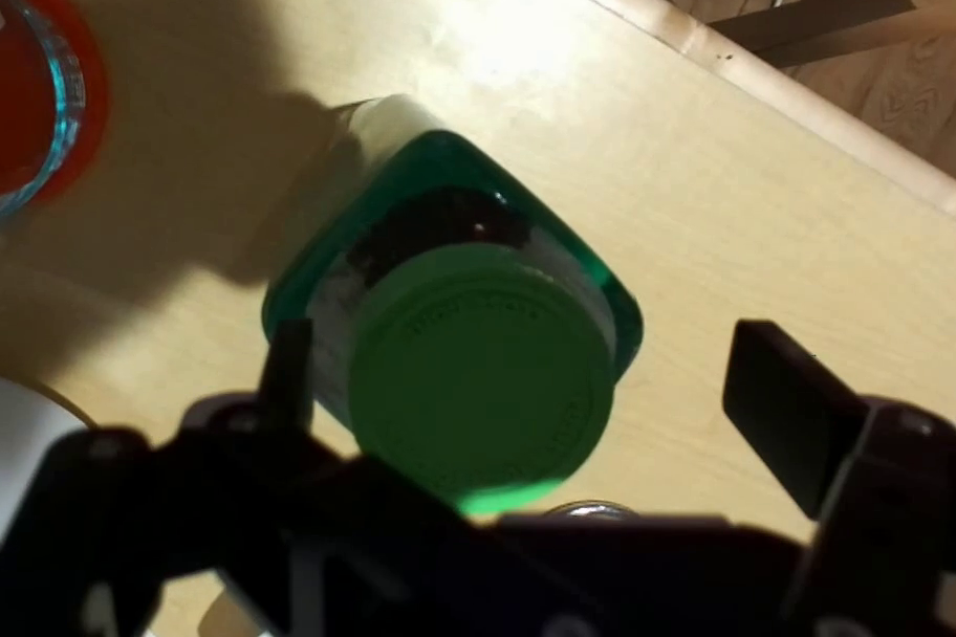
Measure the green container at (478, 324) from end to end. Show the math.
Physical size ≈ 8.1 cm
Opposite edges: (321, 228), (602, 430)
Size in pixels = √((602 − 321)² + (430 − 228)²) = 346 px
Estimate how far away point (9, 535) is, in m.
0.09
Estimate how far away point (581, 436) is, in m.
0.16
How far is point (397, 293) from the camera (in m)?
0.15
